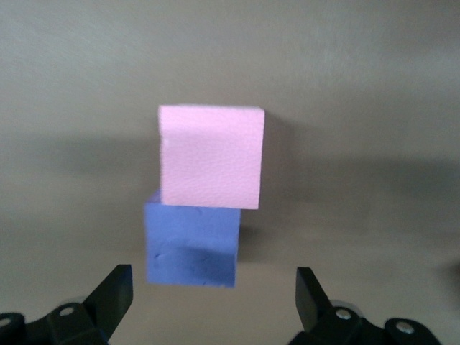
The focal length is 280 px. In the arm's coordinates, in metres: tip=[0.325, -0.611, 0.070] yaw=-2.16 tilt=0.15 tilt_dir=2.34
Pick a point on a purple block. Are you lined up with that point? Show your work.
Purple block: at (192, 245)
Going straight down, the gripper lands at: (217, 261)
Offset right in the image ≈ -0.016 m
Offset up in the image ≈ 0.012 m
Image right, in the arm's axes = (cos(yaw), sin(yaw)) = (cos(-2.16), sin(-2.16)) = (-0.556, -0.831)
Image up, in the arm's axes = (-sin(yaw), cos(yaw)) = (0.831, -0.556)
Move = offset right · image right + offset up · image up = -0.016 · (-0.556, -0.831) + 0.012 · (0.831, -0.556) = (0.019, 0.007) m
Target = tip + move = (0.325, -0.611) + (0.019, 0.007) = (0.344, -0.604) m
Length of the move = √(0.019² + 0.007²) = 0.02025 m
Lined up (within 0.02 m)? 0.02025 ≥ 0.02, so no
